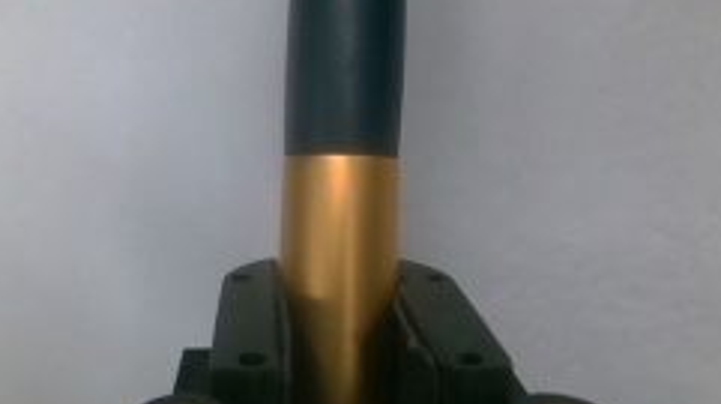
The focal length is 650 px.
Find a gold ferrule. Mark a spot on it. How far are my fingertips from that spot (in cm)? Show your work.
Where the fingertips would meet: at (325, 312), depth ≈ 11.2 cm
Gold ferrule: at (339, 228), depth ≈ 8.1 cm
Forward = object depth - fingertip depth = 8.1 - 11.2 = -3.1 cm
Right of the fingertips ≈ -0.1 cm
Down from the fingertips ≈ -1.2 cm
Straight-line distance = √(forward² + right² + down²) = √((-3.1)² + (-0.1)² + (-1.2)²) = 3.3 cm
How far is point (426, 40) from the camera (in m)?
0.120
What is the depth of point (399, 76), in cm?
8.5
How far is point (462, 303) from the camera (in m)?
0.083
